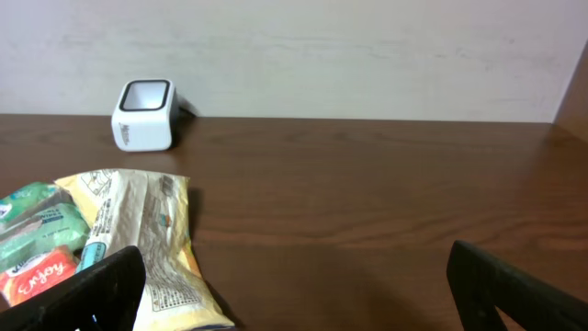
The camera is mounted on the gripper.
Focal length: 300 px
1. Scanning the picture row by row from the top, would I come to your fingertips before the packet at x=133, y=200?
no
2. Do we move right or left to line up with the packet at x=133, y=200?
left
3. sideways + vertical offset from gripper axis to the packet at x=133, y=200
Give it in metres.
left 0.142m, down 0.069m
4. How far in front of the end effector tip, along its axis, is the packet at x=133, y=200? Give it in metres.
approximately 0.156m
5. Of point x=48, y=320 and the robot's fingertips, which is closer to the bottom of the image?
point x=48, y=320
